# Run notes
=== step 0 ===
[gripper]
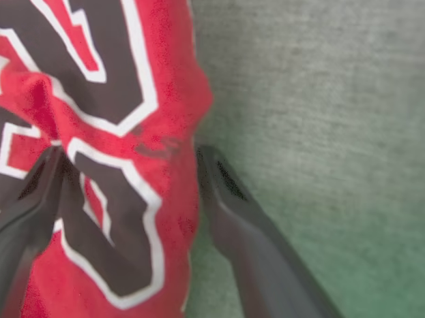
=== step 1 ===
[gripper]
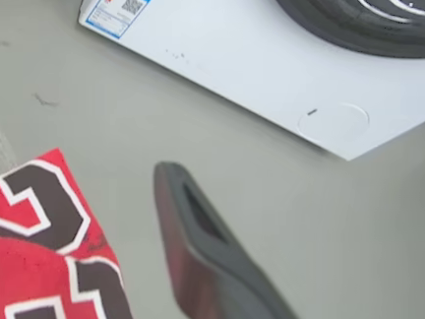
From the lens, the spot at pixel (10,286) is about 13.4 cm away.
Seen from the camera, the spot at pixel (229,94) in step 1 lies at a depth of 87.6 cm.
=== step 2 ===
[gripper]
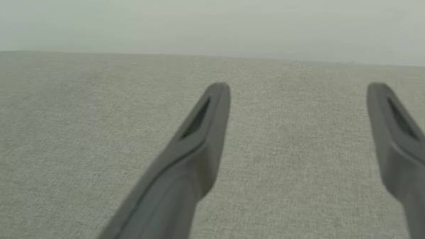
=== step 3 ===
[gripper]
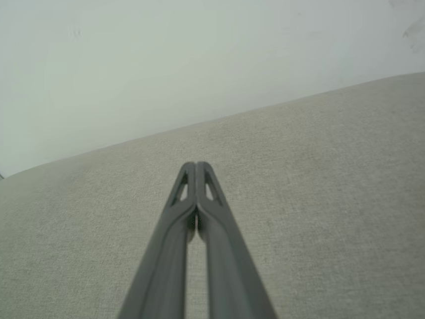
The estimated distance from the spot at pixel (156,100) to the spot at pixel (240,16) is 30.2 cm.
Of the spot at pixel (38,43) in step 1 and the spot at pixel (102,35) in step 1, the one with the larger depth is the spot at pixel (102,35) in step 1.
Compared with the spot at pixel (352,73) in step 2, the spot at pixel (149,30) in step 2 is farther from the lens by 32.5 cm.
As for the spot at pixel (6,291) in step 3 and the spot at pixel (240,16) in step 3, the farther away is the spot at pixel (240,16) in step 3.
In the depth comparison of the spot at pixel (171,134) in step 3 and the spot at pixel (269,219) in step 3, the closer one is the spot at pixel (269,219) in step 3.
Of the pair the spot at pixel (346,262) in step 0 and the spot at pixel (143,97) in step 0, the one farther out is the spot at pixel (346,262) in step 0.
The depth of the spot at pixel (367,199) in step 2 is 27.7 cm.
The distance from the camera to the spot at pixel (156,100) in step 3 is 67.7 cm.
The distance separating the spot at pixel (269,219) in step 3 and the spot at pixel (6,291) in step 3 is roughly 32.8 cm.
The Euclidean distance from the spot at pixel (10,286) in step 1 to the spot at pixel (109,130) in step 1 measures 53.6 cm.
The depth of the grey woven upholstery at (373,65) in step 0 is 8.5 cm.
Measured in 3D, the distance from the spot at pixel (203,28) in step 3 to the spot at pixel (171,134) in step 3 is 27.5 cm.
